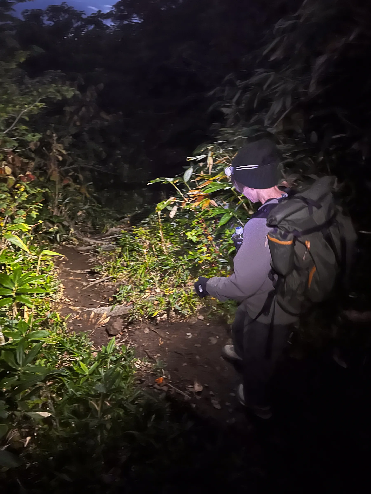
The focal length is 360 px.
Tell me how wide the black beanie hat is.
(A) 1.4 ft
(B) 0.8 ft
B
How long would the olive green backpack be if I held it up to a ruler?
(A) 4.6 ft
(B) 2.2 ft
B
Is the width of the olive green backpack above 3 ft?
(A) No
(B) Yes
A
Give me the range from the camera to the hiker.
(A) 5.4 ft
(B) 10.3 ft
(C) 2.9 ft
A
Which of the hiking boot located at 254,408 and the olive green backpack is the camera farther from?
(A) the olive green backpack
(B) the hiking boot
B
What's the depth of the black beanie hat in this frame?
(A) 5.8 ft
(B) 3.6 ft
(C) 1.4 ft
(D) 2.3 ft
A
